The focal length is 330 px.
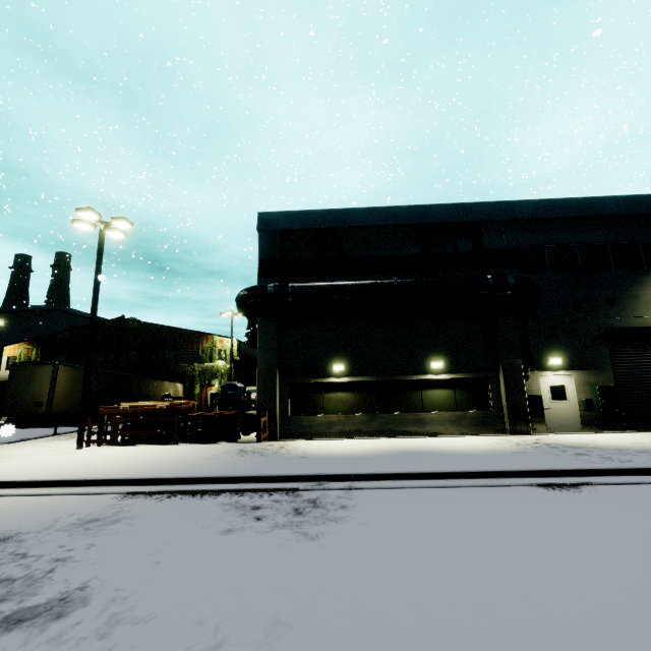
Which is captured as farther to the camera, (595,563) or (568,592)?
(595,563)

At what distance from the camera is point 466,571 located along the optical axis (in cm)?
423

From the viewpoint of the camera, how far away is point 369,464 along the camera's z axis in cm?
908

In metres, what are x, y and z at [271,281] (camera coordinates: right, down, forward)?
(-2.63, -2.14, 15.73)

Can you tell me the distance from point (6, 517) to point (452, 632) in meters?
8.55

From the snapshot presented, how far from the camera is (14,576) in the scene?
4449 mm

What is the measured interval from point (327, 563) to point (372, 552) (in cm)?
73

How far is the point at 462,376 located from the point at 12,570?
14757 millimetres

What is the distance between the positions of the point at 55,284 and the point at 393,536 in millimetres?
73292

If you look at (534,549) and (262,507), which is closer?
(534,549)

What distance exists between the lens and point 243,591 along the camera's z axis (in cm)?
394

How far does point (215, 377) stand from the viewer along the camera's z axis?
32.3m

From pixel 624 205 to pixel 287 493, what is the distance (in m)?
19.9

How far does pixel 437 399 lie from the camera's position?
14.8 meters

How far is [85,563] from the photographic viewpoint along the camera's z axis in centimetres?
473

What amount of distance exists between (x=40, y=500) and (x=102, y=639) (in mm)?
6333

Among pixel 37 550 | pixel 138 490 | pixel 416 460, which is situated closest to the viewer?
pixel 37 550

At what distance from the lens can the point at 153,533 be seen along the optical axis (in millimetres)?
5680

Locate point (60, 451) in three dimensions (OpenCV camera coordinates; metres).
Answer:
(-10.39, 4.93, 12.77)

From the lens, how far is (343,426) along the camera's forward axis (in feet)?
47.8

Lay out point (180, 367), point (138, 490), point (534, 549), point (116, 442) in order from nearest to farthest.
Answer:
point (534, 549), point (138, 490), point (116, 442), point (180, 367)

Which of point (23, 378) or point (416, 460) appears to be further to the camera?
point (23, 378)

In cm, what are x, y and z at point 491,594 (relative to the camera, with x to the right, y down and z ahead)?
(192, 310, 375)
